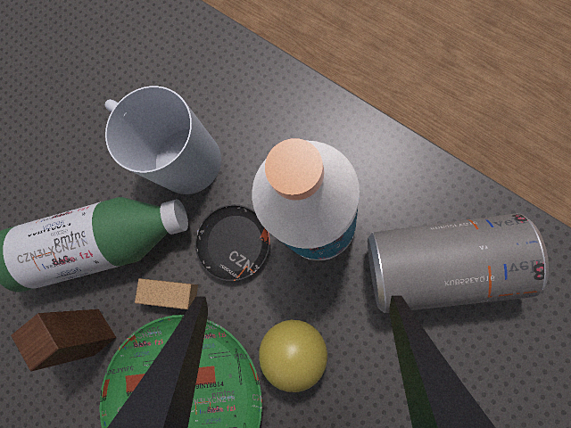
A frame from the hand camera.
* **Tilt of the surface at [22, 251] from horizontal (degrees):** 7
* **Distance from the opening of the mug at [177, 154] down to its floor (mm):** 83
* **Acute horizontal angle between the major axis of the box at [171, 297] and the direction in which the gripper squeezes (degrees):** 6
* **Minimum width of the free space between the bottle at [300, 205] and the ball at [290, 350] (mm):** 54
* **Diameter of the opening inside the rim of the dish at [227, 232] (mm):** 70
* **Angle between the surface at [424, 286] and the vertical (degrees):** 61
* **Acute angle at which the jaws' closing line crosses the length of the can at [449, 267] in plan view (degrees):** 6
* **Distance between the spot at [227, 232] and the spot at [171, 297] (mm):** 79
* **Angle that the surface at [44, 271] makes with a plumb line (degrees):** 41
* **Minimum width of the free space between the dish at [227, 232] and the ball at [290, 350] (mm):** 52
